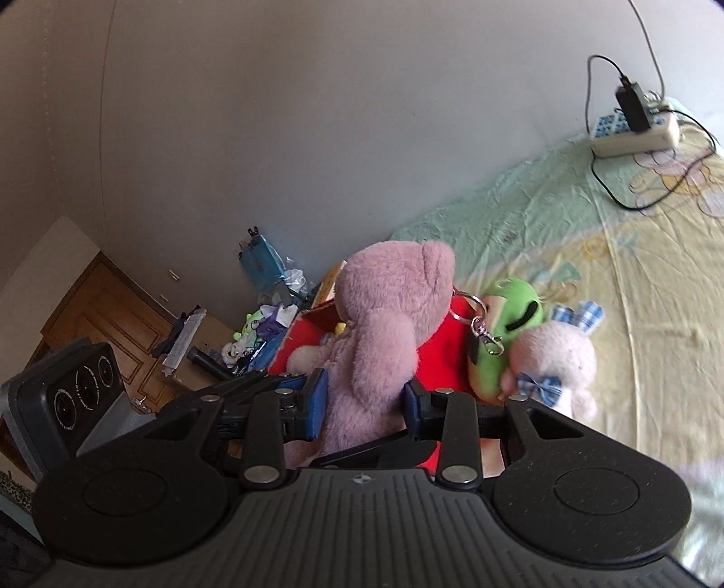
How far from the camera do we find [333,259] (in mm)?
1104

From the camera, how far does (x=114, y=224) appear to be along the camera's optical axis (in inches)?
64.81

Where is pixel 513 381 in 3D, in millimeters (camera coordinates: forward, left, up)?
(271, -132, -79)

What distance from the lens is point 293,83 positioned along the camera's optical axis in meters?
0.662

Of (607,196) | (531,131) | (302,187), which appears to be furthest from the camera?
(302,187)

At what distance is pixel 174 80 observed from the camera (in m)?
0.733

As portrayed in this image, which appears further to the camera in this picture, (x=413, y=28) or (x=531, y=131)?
(x=531, y=131)

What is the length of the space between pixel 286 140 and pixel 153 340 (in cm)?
232.8

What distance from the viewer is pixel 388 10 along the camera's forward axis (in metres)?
0.464

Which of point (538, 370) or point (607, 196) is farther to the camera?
point (607, 196)

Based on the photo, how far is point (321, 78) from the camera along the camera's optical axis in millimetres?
631

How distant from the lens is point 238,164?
931 millimetres

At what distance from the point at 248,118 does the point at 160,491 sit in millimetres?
934

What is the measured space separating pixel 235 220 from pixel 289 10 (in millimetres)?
787

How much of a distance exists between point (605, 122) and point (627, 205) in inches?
7.64

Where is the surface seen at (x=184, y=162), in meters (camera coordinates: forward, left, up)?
(1.008, 0.636, 0.462)

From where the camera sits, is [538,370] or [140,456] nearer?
[140,456]

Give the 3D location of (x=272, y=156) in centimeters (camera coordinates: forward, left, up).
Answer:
(86.3, 25.6, 38.0)

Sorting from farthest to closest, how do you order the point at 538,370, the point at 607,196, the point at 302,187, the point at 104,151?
the point at 104,151, the point at 302,187, the point at 607,196, the point at 538,370

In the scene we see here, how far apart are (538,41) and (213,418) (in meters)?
0.674

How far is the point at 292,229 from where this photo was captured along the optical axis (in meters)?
1.072

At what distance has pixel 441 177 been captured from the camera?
2.382ft

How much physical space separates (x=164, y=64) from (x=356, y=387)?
1087 mm
